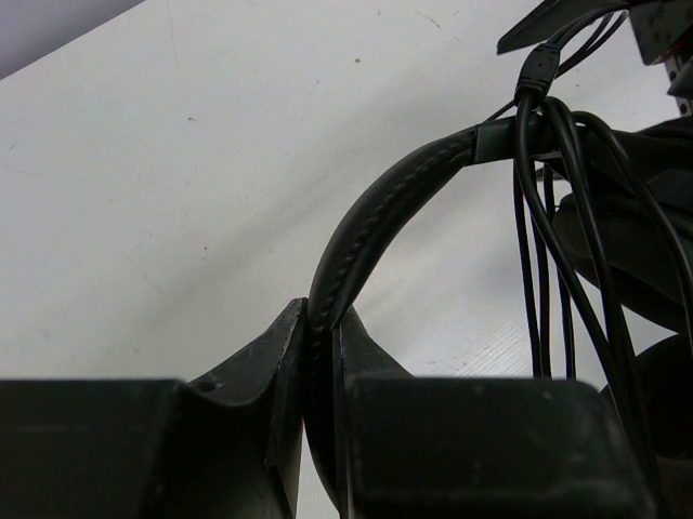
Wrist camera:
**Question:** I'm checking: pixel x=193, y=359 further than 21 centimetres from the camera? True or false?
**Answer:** true

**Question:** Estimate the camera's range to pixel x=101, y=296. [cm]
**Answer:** 43.3 centimetres

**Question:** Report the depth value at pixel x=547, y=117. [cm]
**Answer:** 12.1 centimetres

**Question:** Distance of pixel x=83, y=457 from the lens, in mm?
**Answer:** 31 millimetres

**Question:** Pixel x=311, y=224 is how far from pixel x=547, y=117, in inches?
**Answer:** 13.8 inches

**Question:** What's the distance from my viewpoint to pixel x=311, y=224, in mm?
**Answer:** 459 millimetres

